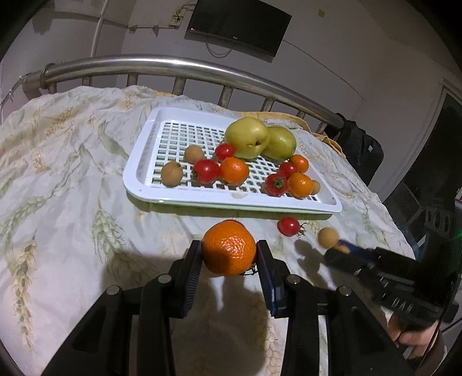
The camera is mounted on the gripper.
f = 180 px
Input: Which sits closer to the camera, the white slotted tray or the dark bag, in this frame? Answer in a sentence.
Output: It's the white slotted tray.
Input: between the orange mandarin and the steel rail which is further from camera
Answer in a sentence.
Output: The steel rail is further away.
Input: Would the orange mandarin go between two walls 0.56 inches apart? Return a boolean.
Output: false
